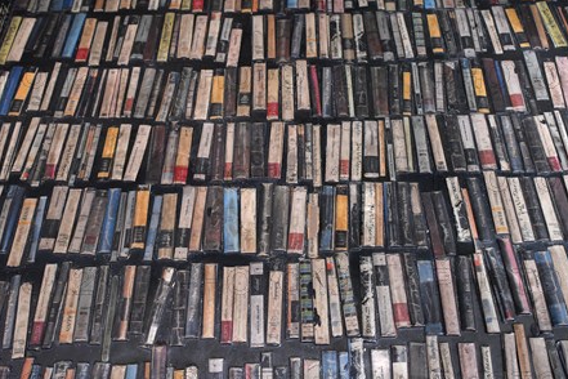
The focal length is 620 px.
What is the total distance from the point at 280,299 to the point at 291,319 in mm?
68

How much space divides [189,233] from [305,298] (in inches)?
16.8

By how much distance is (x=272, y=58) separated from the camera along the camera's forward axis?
236cm

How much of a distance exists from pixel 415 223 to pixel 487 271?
260mm

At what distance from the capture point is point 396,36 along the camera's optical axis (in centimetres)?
237

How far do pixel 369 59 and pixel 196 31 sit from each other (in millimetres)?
676

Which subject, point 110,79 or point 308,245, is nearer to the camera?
point 308,245

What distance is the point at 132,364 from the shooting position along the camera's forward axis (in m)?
1.74

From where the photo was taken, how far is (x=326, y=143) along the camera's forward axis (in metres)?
2.12

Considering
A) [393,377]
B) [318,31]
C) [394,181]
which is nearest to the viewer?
[393,377]

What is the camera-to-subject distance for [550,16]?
2.39 metres

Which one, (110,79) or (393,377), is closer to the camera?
(393,377)

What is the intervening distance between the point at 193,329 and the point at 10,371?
52 cm

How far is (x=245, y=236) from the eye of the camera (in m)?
1.95

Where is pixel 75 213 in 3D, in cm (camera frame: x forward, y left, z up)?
(202, 67, -8)

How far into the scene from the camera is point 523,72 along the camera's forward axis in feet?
7.37

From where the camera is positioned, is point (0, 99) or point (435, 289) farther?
point (0, 99)

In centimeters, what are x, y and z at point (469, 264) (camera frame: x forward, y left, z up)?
(186, -56, -23)

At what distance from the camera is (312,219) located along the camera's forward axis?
196cm

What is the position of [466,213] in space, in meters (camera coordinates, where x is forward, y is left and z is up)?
(1.95, -0.58, -0.07)

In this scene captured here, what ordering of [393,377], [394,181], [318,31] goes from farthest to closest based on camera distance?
[318,31] > [394,181] > [393,377]

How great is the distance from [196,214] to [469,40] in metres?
1.21

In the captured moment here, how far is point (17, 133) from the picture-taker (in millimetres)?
2192
